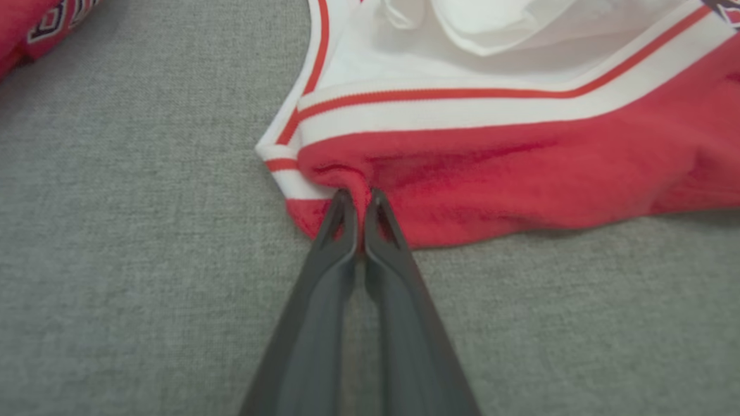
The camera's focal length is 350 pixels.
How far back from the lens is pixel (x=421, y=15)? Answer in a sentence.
The depth of pixel (x=421, y=15) is 4.6 in.
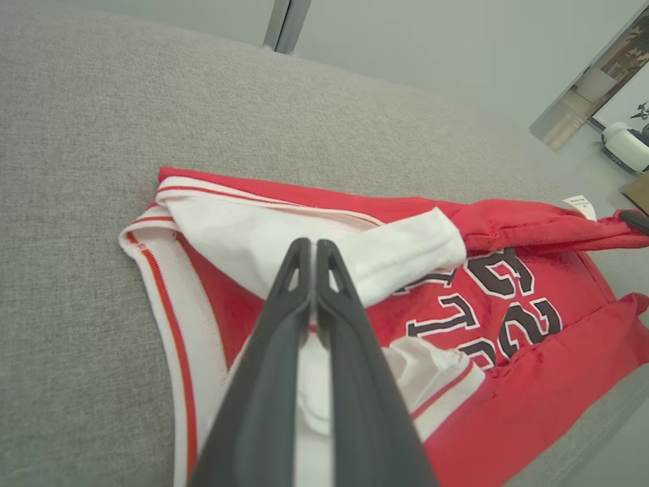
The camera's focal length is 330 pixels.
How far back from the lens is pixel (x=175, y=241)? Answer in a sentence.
The depth of pixel (x=175, y=241) is 6.2 in.
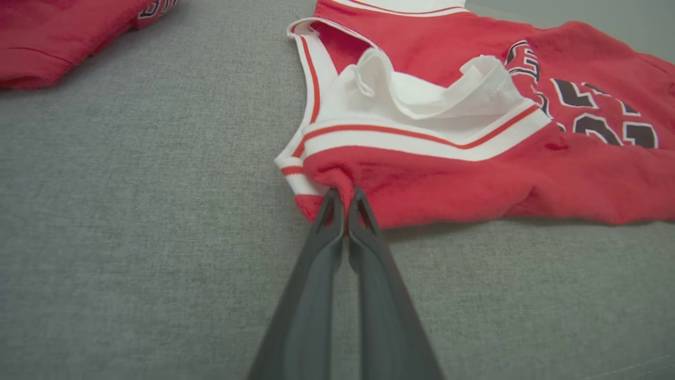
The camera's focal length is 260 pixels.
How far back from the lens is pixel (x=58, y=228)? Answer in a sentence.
The depth of pixel (x=58, y=228) is 4.2 in.
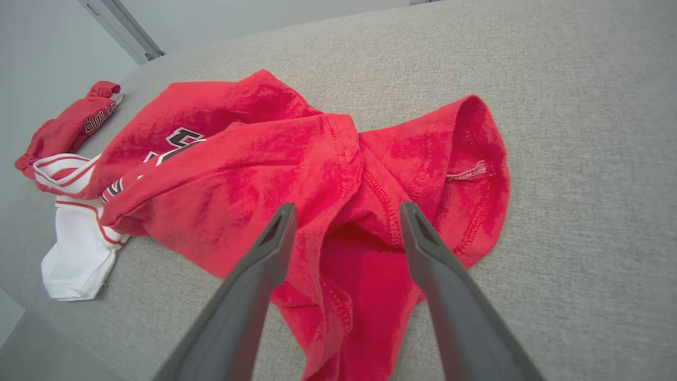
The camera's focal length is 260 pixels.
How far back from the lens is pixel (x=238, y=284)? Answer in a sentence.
The depth of pixel (x=238, y=284) is 2.8 in.
